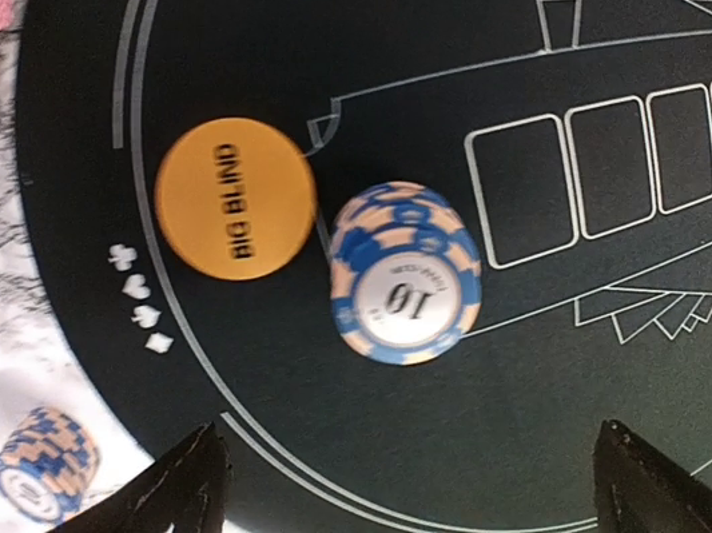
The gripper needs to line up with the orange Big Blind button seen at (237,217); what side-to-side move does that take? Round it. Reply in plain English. The TCP must translate sideways to align with the orange Big Blind button seen at (237,217), by 5 centimetres to the left.
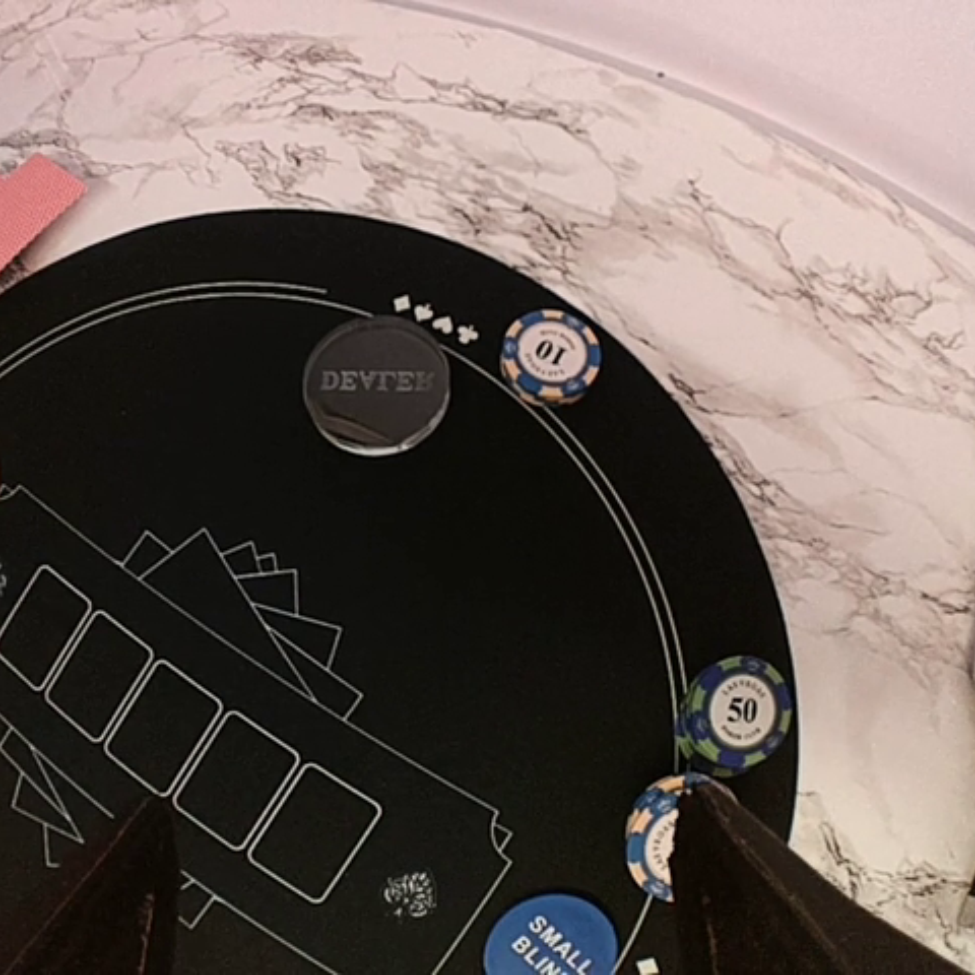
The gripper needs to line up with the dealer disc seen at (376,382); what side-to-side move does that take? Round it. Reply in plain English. The TCP must translate sideways to align with the dealer disc seen at (376,382), by 2 centimetres to the left.
